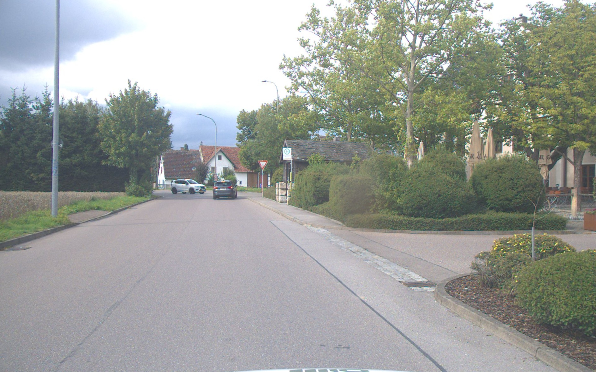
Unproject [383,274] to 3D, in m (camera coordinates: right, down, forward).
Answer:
(1.36, 1.47, 8.43)

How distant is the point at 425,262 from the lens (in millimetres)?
9628

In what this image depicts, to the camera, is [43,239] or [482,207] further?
[482,207]

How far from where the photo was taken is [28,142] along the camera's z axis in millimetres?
43568

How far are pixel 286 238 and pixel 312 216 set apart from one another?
6.64 m

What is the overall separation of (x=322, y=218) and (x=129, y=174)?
32.1 m

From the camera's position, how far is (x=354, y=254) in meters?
10.7

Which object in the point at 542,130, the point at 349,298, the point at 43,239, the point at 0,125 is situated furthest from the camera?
the point at 0,125

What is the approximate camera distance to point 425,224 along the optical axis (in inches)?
596

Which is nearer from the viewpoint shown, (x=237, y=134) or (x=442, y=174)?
(x=442, y=174)

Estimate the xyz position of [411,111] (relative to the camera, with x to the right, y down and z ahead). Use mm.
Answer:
(5361, -3370, 24763)

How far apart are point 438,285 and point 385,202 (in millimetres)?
8648

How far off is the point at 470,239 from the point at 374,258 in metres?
4.38

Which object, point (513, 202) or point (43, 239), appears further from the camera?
point (513, 202)

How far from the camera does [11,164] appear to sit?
42764 millimetres

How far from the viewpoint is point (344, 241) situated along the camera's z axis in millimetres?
13385

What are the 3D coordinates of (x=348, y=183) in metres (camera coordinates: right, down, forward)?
(1.51, 0.01, 16.58)

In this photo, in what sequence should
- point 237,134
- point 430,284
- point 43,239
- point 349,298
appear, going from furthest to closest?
point 237,134 → point 43,239 → point 430,284 → point 349,298

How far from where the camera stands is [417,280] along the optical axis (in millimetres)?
8057

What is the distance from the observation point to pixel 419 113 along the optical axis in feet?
75.6

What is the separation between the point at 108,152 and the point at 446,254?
3980 centimetres

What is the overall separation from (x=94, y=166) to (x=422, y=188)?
37716mm

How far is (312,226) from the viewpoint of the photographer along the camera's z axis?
17.5 meters
